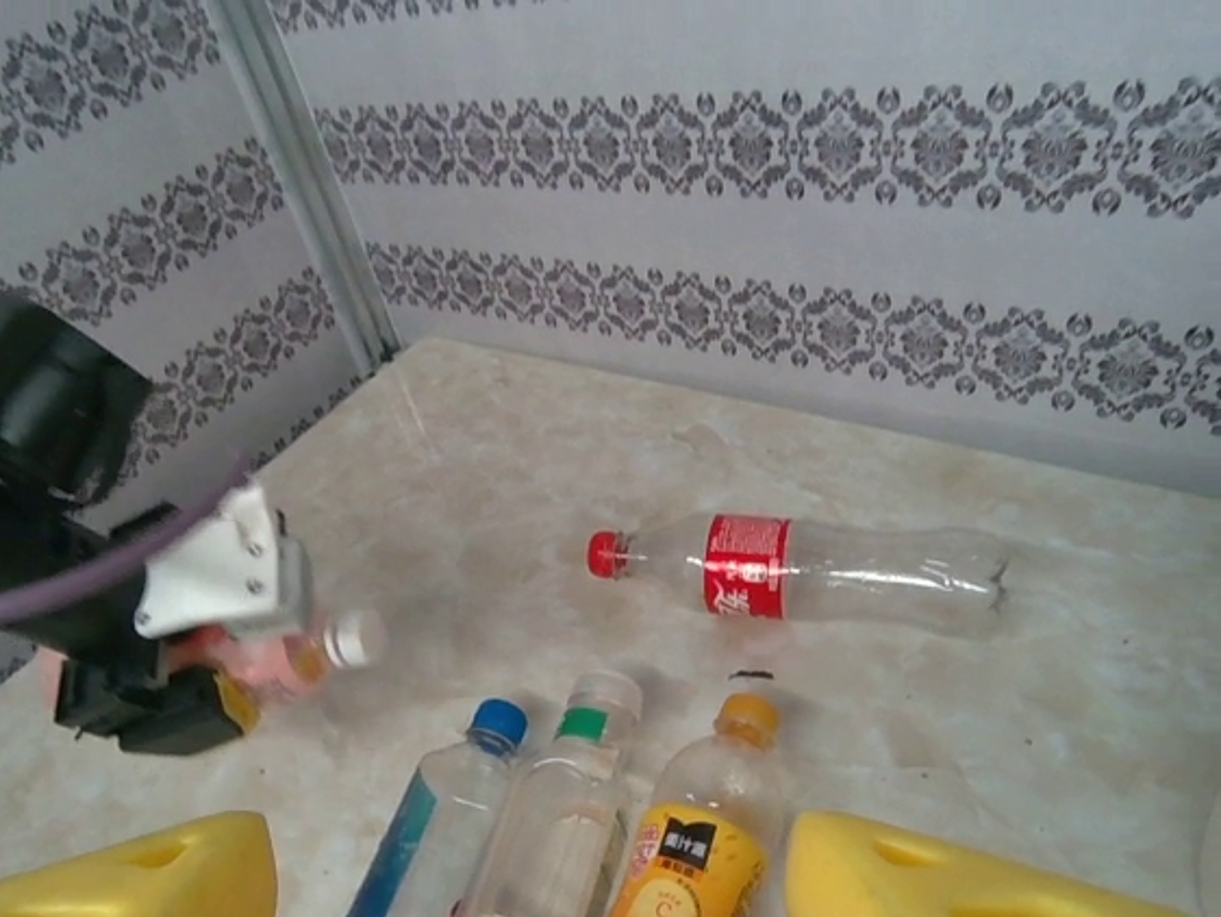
Suppose the image were accidentally flipped left-to-right. On which side of centre would the white cap located at 355,635 then be, left or right?
right

If the white cap located at 355,635 must leave the photo by the nearest side, which way does it travel, right or left?
left

